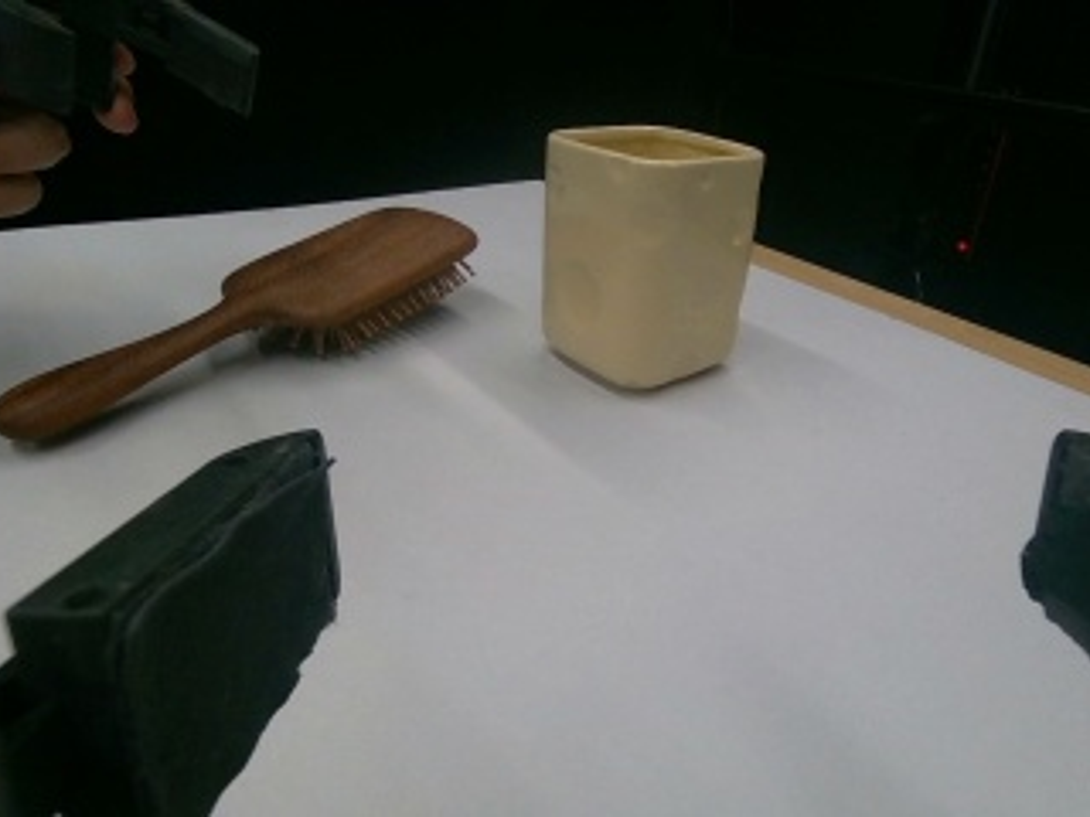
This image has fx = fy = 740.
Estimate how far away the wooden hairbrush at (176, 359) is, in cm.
32.9
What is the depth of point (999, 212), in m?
1.847
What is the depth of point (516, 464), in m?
0.299
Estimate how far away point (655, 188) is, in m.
0.303
